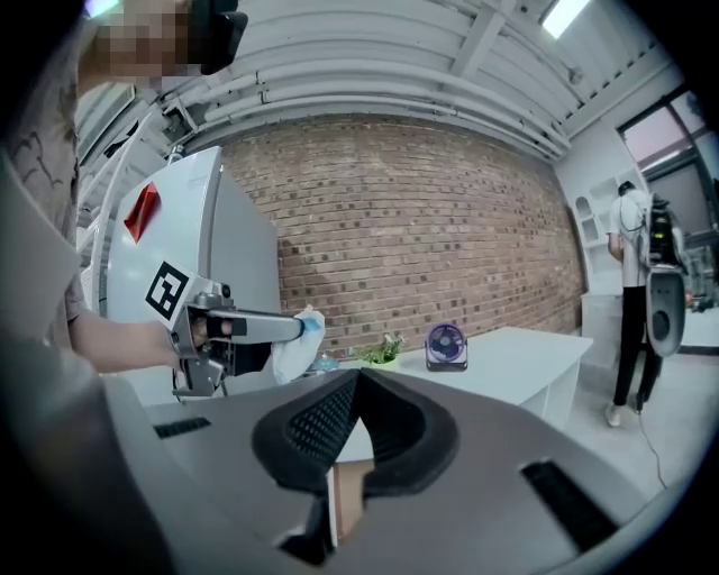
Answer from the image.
Of the surface at 234,340 and the surface at 370,343, which one is farther from the camera? The surface at 370,343.
How long would a straight line from the surface at 435,290 to the surface at 234,340 be? In mm, please. 967 mm.
How far is the surface at 291,249 from where the picture was taken? In mm, please. 882 mm.
Taking 2000 mm as the threshold, is the surface at 435,290 beyond it from the camera? No.
